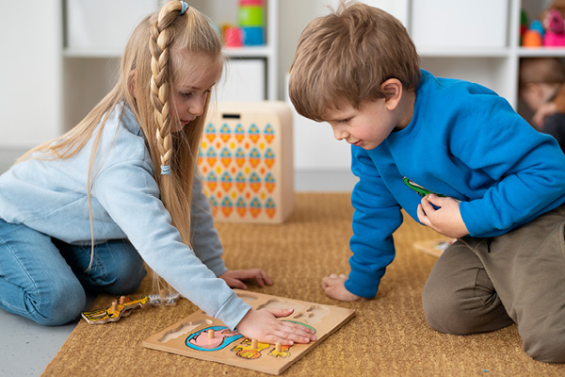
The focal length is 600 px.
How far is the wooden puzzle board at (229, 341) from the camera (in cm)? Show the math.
Opposite edges: (143, 345), (354, 310)
Real size ~ 30.5 cm
Apparent size = sqrt((354 - 143)**2 + (345 - 310)**2) = 214 px
Depth = focal length * real size / apparent size = 600 * 30.5 / 214 = 85.5 cm
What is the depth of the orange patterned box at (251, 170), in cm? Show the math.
Opposite edges: (245, 102), (245, 222)
Real size ~ 32.3 cm
Apparent size = 222 - 102 = 120 px
Depth = focal length * real size / apparent size = 600 * 32.3 / 120 = 161.5 cm
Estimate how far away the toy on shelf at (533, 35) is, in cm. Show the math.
Opposite edges: (533, 20), (533, 47)
Real size ~ 9.8 cm
Apparent size = 47 - 20 = 27 px
Depth = focal length * real size / apparent size = 600 * 9.8 / 27 = 217.8 cm
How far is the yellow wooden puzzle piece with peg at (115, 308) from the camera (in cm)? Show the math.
Opposite edges: (86, 322), (147, 296)
Real size ~ 10.7 cm
Apparent size = sqrt((147 - 86)**2 + (322 - 296)**2) = 66 px
Depth = focal length * real size / apparent size = 600 * 10.7 / 66 = 97.3 cm
